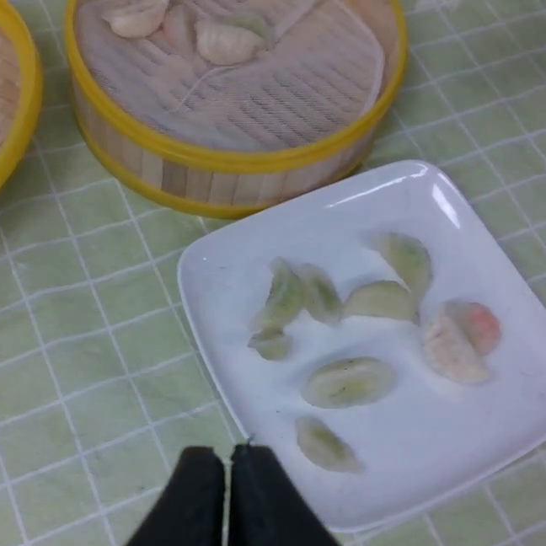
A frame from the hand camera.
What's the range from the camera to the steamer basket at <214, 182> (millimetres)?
~541 mm

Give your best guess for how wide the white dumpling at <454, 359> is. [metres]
~0.031 m

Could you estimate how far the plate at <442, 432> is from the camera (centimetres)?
~51.3 cm

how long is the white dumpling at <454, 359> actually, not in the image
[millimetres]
~48 mm

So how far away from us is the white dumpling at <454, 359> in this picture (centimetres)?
~51.8 cm

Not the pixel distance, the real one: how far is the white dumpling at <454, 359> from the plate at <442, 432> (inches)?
~2.0 in

